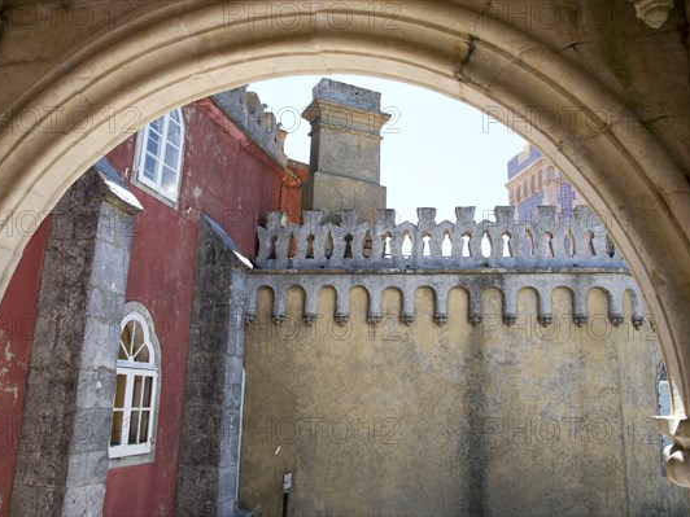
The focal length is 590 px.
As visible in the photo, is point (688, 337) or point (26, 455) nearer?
point (688, 337)

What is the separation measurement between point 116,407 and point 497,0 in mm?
5697

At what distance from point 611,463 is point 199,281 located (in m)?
5.86

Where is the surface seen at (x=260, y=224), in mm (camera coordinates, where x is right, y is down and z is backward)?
(-1382, -549, -9684)

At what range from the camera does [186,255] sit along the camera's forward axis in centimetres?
770

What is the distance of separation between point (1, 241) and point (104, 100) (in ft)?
2.43

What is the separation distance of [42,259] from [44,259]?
0.9 inches

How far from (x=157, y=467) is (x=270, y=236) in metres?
3.79

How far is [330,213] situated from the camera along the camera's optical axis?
1052 cm

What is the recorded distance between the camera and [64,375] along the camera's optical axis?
197 inches

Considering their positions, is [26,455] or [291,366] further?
[291,366]

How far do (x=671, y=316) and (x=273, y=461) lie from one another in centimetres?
724

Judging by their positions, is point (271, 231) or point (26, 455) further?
point (271, 231)

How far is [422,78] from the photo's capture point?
242cm

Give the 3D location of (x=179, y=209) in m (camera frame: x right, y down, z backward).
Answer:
(-2.10, -0.63, -7.57)

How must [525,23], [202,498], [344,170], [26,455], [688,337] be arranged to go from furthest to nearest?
1. [344,170]
2. [202,498]
3. [26,455]
4. [525,23]
5. [688,337]

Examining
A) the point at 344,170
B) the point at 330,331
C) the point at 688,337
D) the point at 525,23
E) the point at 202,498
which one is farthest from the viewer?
the point at 344,170

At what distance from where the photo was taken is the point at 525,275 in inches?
323

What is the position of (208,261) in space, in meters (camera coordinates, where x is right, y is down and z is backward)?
(-1.84, 0.04, -8.02)

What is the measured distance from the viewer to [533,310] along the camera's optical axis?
8.19 meters

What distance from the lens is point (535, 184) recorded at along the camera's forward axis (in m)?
27.4

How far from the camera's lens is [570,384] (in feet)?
26.0

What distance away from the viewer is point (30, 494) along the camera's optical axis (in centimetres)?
484
